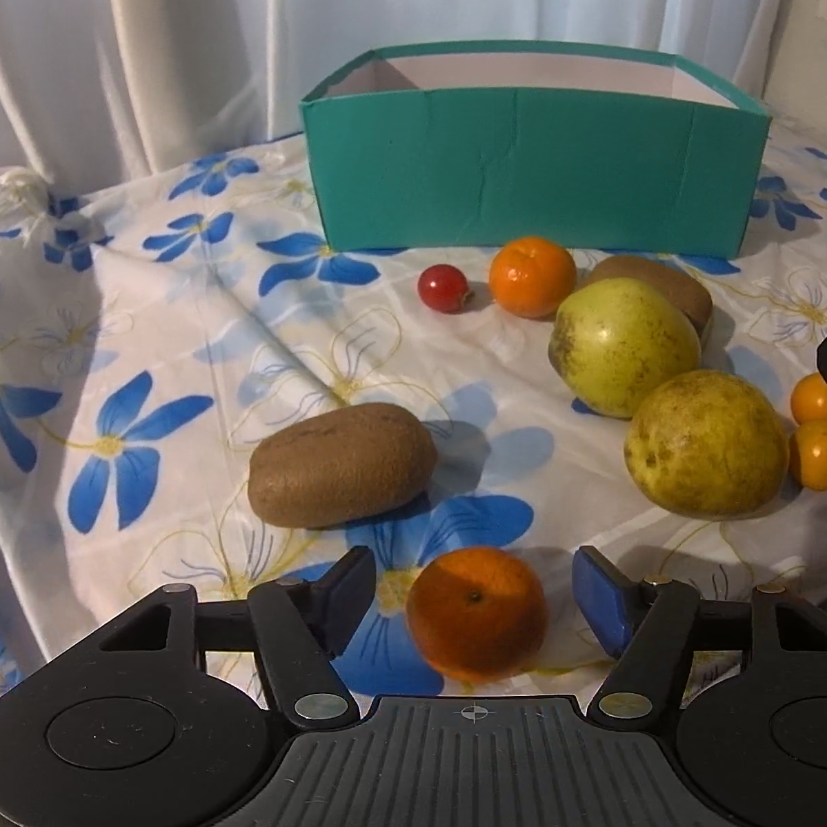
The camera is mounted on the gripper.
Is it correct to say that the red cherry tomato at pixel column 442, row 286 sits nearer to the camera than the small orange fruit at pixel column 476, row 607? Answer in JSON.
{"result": "no"}
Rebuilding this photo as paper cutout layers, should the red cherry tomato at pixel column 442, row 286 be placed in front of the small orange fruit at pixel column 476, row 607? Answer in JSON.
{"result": "no"}
